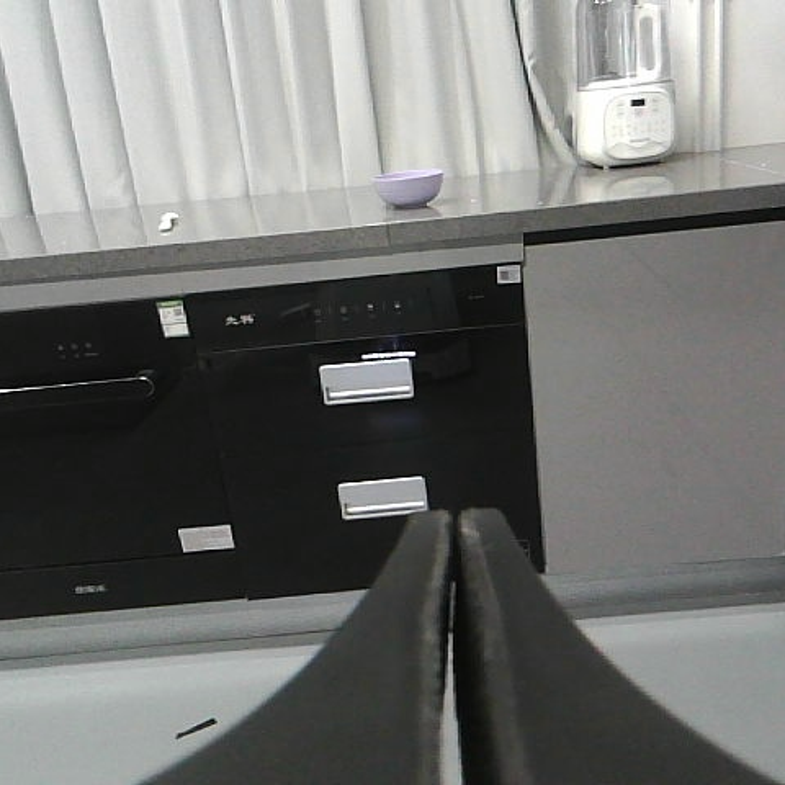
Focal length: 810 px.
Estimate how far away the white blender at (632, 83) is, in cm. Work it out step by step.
Real span ≈ 18.1 cm
Opposite edges: (578, 83), (671, 83)
Apparent span = 671 − 578 = 93 px
Distance from the camera = focal length × real span / apparent span = 810 × 18.1 / 93 = 157.6 cm
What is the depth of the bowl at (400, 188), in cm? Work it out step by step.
Real span ≈ 11.1 cm
Opposite edges: (377, 190), (439, 187)
Apparent span = √((439 − 377)² + (190 − 187)²) = 62 px
Distance from the camera = focal length × real span / apparent span = 810 × 11.1 / 62 = 145.0 cm
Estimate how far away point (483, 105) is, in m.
1.769
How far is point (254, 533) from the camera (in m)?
1.526
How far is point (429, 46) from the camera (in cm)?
173.0
